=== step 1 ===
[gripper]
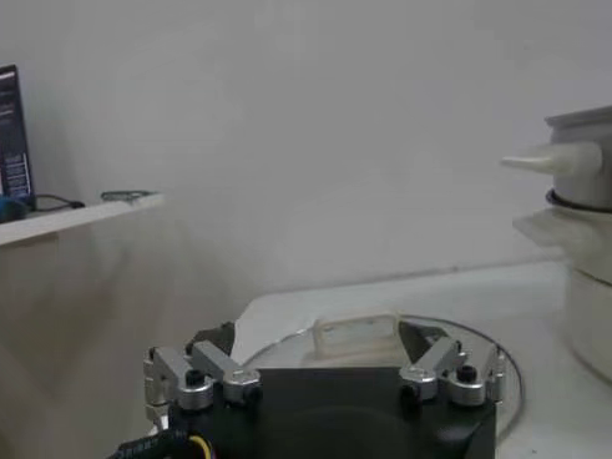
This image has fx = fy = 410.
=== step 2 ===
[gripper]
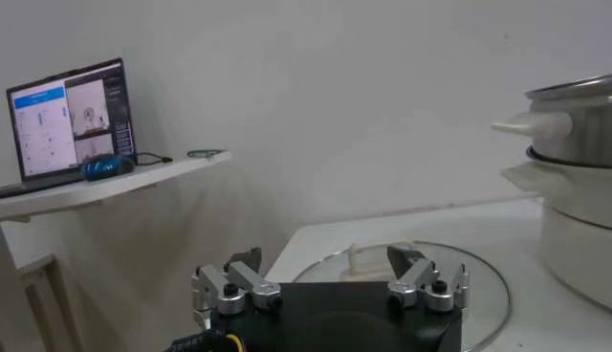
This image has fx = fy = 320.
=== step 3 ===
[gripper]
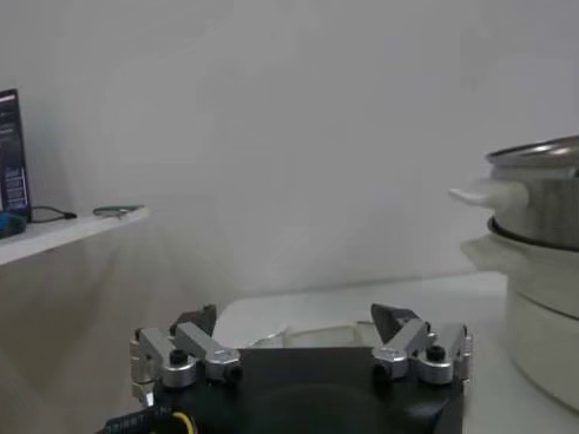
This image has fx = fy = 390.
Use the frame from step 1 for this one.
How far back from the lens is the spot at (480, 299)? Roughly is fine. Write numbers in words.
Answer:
five hundred fifty-one millimetres
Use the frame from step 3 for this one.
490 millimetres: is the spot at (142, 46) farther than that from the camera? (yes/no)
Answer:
yes
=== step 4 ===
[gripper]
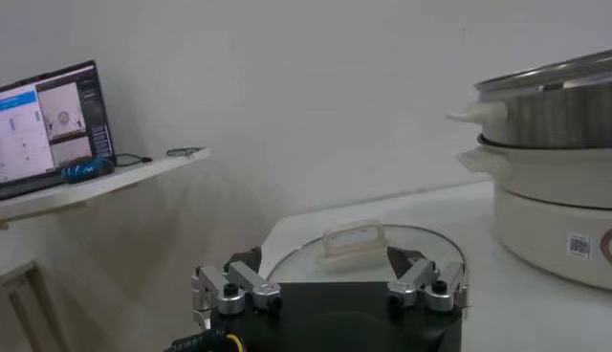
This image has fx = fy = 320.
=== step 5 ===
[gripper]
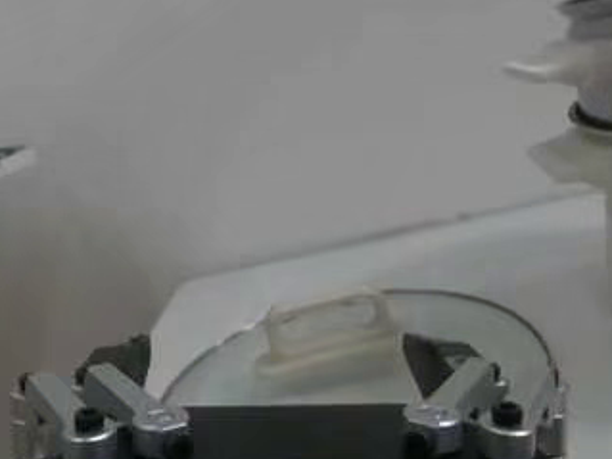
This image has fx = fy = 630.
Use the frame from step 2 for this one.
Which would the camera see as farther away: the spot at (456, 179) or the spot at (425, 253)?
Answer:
the spot at (456, 179)
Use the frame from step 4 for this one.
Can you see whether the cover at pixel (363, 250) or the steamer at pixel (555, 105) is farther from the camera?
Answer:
the cover
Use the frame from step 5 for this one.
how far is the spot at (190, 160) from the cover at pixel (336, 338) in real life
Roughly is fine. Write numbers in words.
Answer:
three hundred forty-eight millimetres
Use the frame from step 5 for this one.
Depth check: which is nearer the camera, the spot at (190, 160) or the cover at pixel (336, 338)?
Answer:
the cover at pixel (336, 338)
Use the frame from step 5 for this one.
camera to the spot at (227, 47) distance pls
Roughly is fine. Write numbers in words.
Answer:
seven hundred seven millimetres
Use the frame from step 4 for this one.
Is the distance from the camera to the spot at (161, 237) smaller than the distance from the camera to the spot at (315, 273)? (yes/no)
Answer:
no
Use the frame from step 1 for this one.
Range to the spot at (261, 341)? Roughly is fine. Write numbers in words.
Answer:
five hundred thirty-four millimetres
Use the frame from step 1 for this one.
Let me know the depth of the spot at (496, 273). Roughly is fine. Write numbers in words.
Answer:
six hundred thirty-seven millimetres
